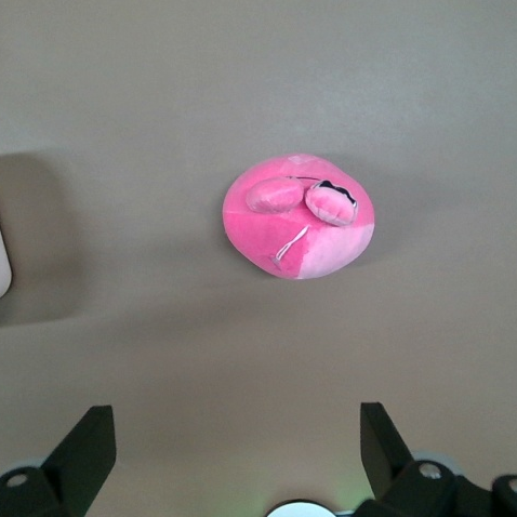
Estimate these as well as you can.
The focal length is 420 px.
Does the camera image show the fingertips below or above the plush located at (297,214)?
below
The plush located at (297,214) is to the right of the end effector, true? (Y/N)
Y
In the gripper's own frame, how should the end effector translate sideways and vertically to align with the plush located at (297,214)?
0.048 meters to the right, then 0.074 meters up
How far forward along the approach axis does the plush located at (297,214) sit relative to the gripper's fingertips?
0.295 meters
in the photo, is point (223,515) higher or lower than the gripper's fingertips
lower
